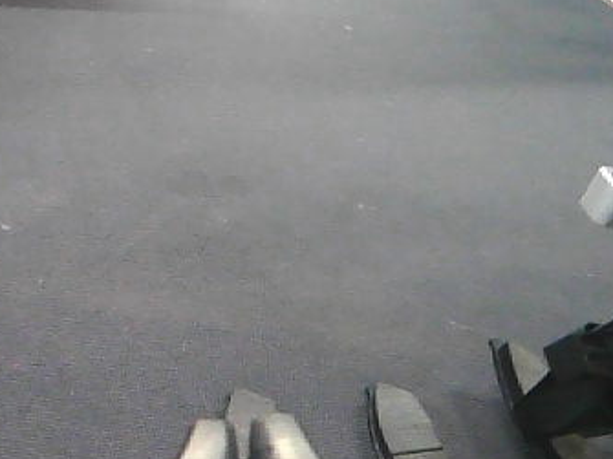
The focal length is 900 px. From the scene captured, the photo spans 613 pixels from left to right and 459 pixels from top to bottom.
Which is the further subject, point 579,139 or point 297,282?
point 579,139

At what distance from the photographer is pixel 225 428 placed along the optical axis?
0.121 metres

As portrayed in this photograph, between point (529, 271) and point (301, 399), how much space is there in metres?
0.248

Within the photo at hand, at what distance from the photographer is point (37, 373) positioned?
49.9 cm

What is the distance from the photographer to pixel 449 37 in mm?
1118

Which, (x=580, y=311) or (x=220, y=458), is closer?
(x=220, y=458)

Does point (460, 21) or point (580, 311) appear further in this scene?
point (460, 21)

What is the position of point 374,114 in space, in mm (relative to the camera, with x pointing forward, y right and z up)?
(887, 65, 112)

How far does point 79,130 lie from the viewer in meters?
0.754

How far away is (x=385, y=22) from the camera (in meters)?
1.126

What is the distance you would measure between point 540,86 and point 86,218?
586mm

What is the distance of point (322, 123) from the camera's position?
84.9 centimetres

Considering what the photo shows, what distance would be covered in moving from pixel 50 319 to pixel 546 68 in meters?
0.729

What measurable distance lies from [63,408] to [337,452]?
15.2 centimetres

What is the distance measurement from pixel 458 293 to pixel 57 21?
547 millimetres

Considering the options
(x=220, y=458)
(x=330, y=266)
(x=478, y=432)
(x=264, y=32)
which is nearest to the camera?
(x=220, y=458)

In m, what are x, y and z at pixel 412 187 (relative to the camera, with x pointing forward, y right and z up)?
(0.772, 0.089, 0.035)

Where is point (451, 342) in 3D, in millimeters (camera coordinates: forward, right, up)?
(597, 94, -75)

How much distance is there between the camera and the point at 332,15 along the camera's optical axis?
1113 millimetres

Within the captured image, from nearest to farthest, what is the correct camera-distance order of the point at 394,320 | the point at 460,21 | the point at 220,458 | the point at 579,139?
1. the point at 220,458
2. the point at 394,320
3. the point at 579,139
4. the point at 460,21

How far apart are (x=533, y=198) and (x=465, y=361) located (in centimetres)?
25.7

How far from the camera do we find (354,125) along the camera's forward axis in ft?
2.812

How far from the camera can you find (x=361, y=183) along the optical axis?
2.499 feet
